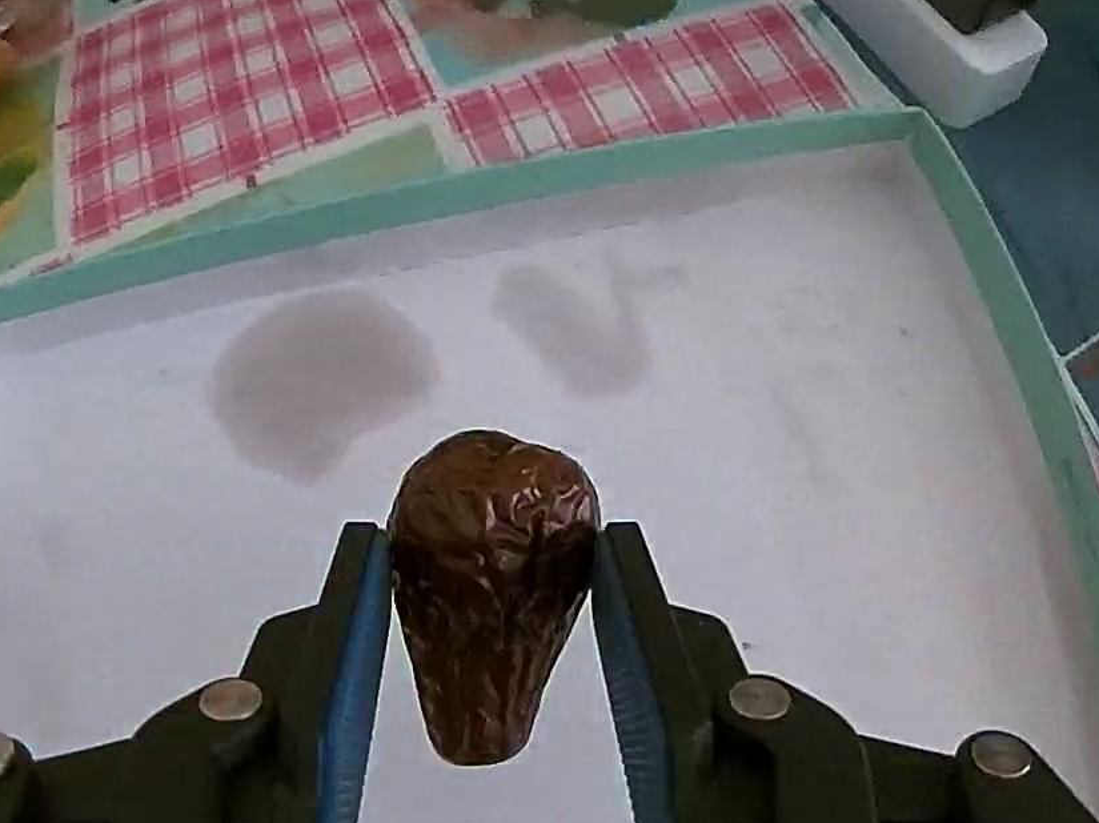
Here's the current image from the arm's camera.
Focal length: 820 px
The dark brown wrinkled avocado at (489, 518) — how wide is it in reality?
2.8 cm

From this vantage point, how far off is the white teal-rimmed tray?
20.7 cm

Estimate depth: the dark brown wrinkled avocado at (489, 518).
11.0 cm

